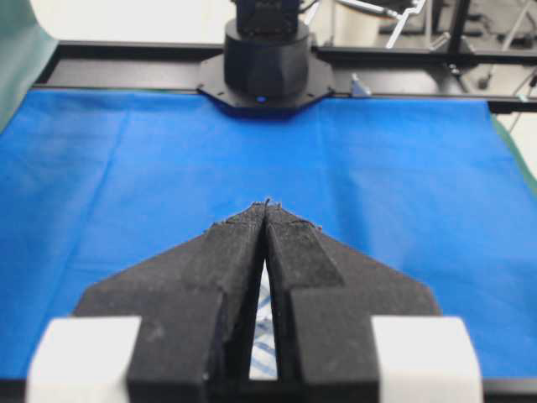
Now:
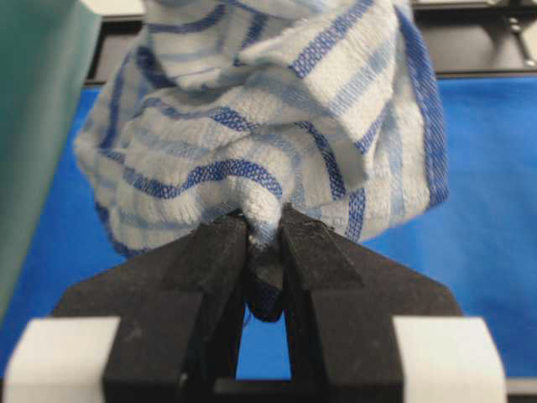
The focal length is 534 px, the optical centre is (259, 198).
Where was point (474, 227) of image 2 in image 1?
[420, 210]
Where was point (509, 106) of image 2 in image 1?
[450, 123]
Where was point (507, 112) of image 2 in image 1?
[448, 128]
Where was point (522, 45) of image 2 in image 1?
[462, 84]
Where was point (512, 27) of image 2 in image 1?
[452, 71]
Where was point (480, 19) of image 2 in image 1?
[422, 64]
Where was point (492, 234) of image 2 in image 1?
[437, 215]
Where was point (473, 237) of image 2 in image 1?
[419, 215]
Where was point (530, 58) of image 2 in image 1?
[470, 92]
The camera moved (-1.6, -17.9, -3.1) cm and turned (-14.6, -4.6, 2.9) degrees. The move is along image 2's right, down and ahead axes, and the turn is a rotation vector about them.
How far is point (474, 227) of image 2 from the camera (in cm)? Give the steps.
Match in image 1: (420, 210)
Lens distortion: small
Without the rotation = (420, 210) rotated by (14.6, 4.6, -2.9) degrees = (471, 60)
Disparity in y = 60 - 227 = -167 px
Pixels from centre = 60 - 198 = -138 px
Depth = (focal length * move down - pixels from centre * move ahead) / disparity = (534 * (-17.9) - (-138) * (-3.1)) / (-167) = (-9558.6 - 427.8) / (-167) = -9986.4 / (-167) = 59.8 cm
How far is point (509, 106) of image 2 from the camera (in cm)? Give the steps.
Match in image 1: (450, 123)
Lens distortion: small
Without the rotation = (450, 123) rotated by (14.6, 4.6, -2.9) degrees = (509, -42)
Disparity in y = -42 - 106 = -148 px
Pixels from centre = -42 - 198 = -240 px
Depth = (focal length * move down - pixels from centre * move ahead) / disparity = (534 * (-17.9) - (-240) * (-3.1)) / (-148) = (-9558.6 - 744) / (-148) = -10302.6 / (-148) = 69.6 cm
